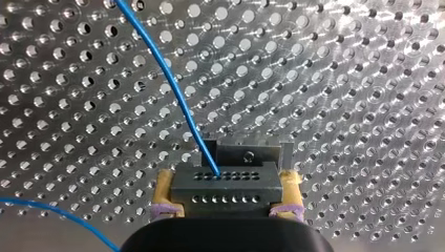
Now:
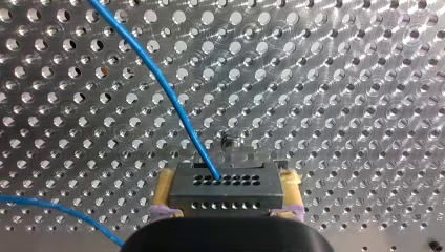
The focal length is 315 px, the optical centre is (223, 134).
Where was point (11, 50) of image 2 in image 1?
[25, 29]
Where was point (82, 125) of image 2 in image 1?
[87, 109]
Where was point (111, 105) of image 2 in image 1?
[119, 92]
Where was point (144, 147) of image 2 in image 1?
[146, 137]
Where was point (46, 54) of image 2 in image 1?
[60, 35]
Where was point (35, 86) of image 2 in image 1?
[45, 66]
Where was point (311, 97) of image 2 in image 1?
[314, 99]
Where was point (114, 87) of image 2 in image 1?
[124, 74]
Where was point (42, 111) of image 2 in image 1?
[49, 92]
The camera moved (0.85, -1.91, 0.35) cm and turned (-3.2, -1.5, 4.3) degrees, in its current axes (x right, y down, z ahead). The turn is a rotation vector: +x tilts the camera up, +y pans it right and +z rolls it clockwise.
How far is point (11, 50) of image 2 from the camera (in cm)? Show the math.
Match in image 1: (25, 29)
Lens distortion: small
With the camera's turn undone = (25, 29) rotated by (3.2, 1.5, -4.3) degrees = (25, 26)
Disparity in y = 26 − 50 = -24 px
Pixels from centre = 26 − 134 = -108 px
Depth = (focal length × move down − pixels from centre × move ahead) / disparity = (315 × (-1.91) − (-108) × 0.35) / (-24) = (-601.65 − (-37.8)) / (-24) = -563.85 / (-24) = 23.5 cm
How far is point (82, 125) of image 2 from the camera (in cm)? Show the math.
Match in image 1: (87, 109)
Lens distortion: small
With the camera's turn undone = (87, 109) rotated by (3.2, 1.5, -4.3) degrees = (94, 102)
Disparity in y = 102 − 125 = -23 px
Pixels from centre = 102 − 134 = -32 px
Depth = (focal length × move down − pixels from centre × move ahead) / disparity = (315 × (-1.91) − (-32) × 0.35) / (-23) = (-601.65 − (-11.2)) / (-23) = -590.45 / (-23) = 25.7 cm
